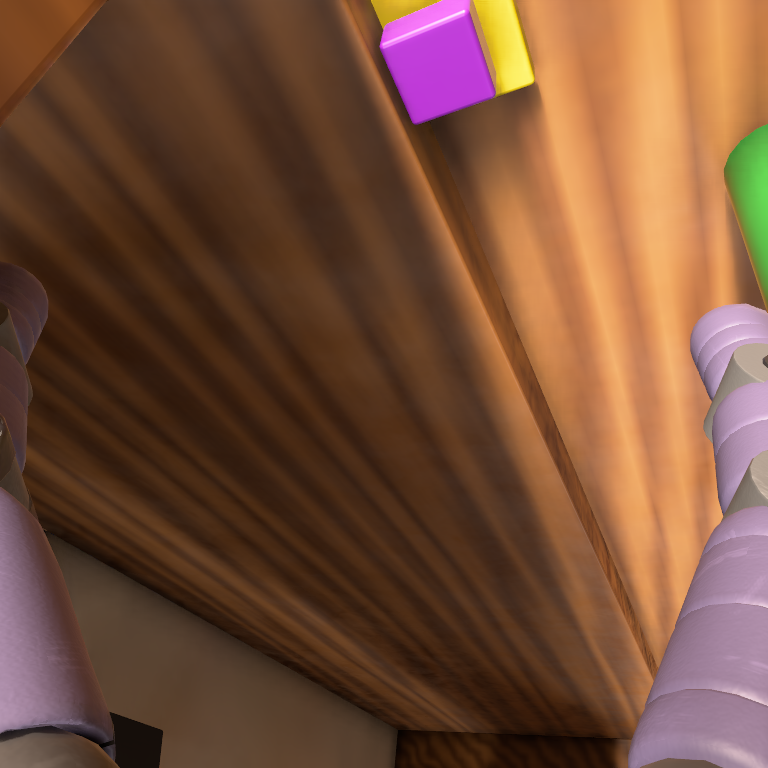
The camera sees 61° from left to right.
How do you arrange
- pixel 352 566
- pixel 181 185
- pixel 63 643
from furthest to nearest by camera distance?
pixel 352 566
pixel 181 185
pixel 63 643

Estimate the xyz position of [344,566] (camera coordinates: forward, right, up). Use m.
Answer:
(0.635, -0.038, -0.176)

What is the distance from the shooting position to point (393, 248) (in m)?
0.31

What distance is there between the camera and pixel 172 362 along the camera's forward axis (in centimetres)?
40.4

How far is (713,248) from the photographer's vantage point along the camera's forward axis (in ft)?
1.11

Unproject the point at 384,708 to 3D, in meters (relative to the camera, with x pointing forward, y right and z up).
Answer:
(1.121, 0.001, -0.553)

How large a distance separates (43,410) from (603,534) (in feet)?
1.58

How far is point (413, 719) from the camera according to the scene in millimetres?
1165

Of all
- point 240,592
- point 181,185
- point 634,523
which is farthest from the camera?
point 240,592

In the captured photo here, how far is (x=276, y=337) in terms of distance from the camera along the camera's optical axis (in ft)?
1.23

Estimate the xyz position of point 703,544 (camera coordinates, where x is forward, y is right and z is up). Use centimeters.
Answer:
(60.0, 29.2, -14.7)

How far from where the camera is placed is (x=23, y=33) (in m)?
0.10

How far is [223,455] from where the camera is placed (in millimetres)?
489

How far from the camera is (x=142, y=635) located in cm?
73.3

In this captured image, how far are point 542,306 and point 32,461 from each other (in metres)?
0.42

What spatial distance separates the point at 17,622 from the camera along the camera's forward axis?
2.48 inches

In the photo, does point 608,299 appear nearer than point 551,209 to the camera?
No

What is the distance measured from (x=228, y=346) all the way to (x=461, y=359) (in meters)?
0.14

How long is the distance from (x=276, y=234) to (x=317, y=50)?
0.09 meters

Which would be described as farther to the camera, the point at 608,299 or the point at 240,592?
the point at 240,592

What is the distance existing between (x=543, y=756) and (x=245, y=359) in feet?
3.42

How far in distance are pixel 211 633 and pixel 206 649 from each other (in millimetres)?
20

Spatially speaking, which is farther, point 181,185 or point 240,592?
point 240,592
